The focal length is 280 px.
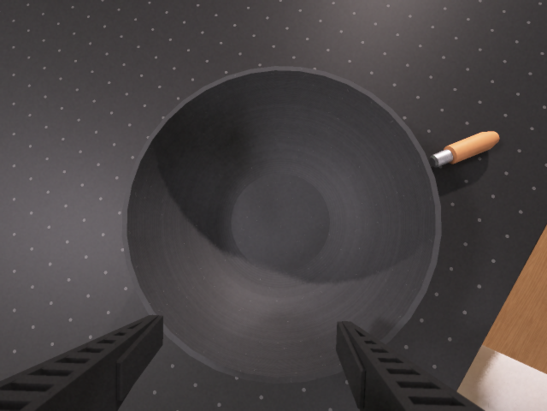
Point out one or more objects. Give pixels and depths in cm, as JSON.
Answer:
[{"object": "bowl", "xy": [280, 222], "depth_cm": 21.0}, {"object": "plug", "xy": [465, 148], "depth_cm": 20.0}]

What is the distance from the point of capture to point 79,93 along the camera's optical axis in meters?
0.248

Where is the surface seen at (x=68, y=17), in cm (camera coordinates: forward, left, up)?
(26.5, 19.4, 17.7)

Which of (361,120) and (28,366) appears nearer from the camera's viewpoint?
(361,120)

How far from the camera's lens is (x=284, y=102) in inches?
7.55

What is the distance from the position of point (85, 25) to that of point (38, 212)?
0.584ft

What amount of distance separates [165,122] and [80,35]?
0.585 feet

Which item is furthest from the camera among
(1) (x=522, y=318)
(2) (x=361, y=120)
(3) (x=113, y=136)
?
(1) (x=522, y=318)

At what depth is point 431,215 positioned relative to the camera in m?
0.153

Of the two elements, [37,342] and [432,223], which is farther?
[37,342]

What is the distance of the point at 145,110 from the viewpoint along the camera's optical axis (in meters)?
0.240

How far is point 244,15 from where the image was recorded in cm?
25.1

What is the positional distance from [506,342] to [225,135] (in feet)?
3.580

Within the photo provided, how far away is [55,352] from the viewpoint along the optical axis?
208 mm

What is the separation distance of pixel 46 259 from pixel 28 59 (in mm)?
187

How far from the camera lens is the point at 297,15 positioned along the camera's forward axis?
0.247 metres

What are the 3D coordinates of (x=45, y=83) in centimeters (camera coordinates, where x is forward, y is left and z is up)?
(25.3, 20.6, 11.0)

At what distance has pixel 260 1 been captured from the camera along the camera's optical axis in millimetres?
253
